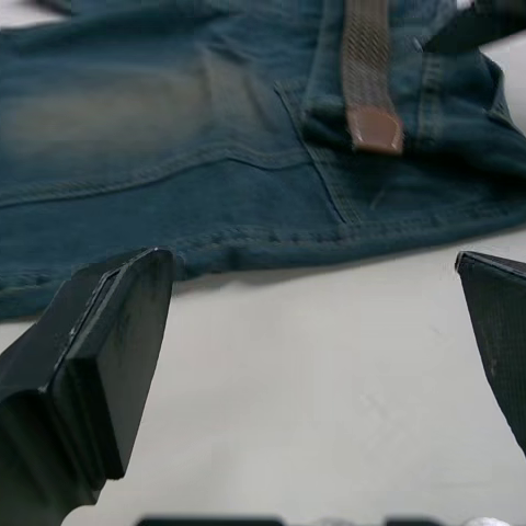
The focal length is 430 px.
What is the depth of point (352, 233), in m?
0.217
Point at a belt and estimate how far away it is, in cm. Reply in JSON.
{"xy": [375, 125], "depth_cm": 23.7}
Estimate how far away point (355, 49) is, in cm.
27.4
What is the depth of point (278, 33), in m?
0.316
